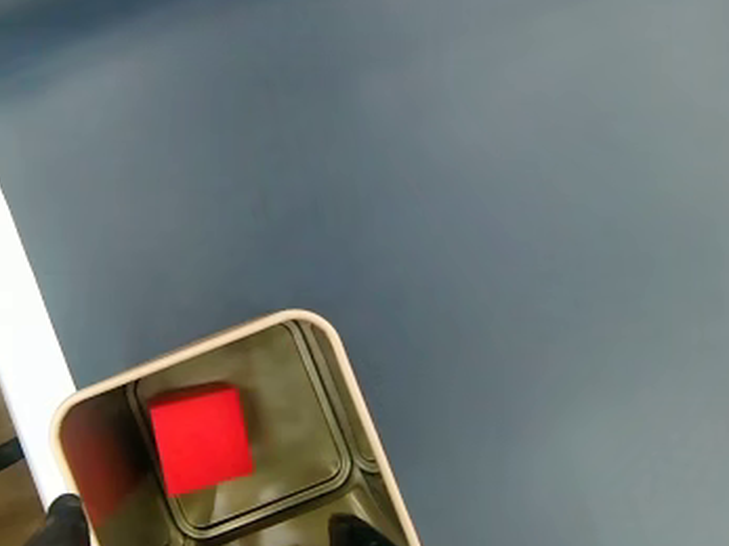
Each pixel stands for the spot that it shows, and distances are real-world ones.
Distance (the spot at (293, 232), the spot at (585, 448))	155 mm
the spot at (576, 307)–the spot at (461, 339) distance	49 mm
the spot at (307, 246) depth from viewpoint	206 mm
the spot at (681, 137) distance from the spot at (309, 183)	147 mm
